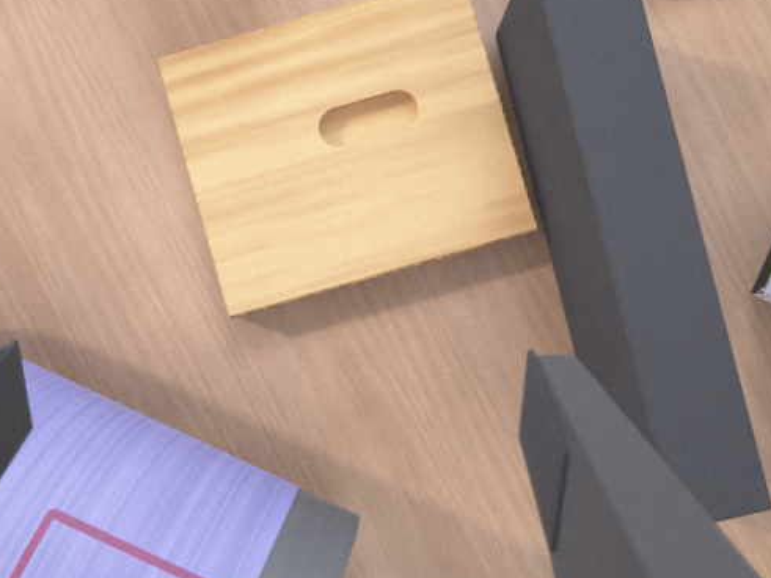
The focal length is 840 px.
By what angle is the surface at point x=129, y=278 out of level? 0°
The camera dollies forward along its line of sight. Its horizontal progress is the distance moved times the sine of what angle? 0°
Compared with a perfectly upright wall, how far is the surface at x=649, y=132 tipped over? 90°
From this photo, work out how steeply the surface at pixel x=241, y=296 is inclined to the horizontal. 0°
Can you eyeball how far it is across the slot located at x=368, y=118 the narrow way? 0.4 inches
